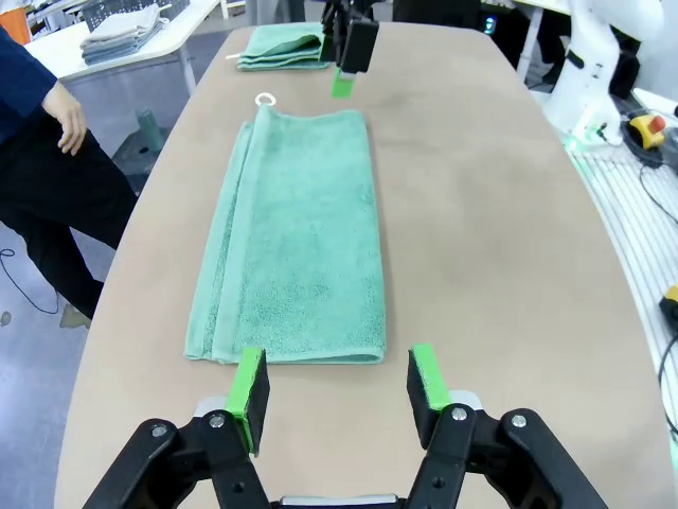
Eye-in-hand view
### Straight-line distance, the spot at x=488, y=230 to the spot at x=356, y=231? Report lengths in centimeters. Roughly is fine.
15cm.

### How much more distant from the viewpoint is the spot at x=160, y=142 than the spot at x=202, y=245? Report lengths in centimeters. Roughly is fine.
83cm.

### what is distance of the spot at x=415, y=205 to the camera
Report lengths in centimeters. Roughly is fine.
43cm.

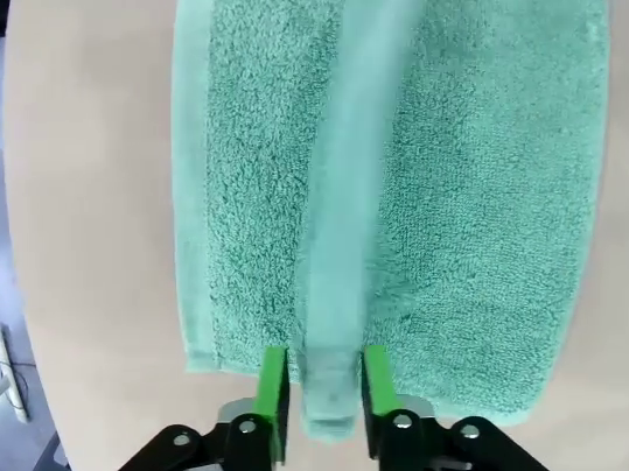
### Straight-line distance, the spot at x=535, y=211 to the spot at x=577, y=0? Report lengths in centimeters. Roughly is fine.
10cm.

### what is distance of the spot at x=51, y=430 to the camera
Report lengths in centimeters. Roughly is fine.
151cm.

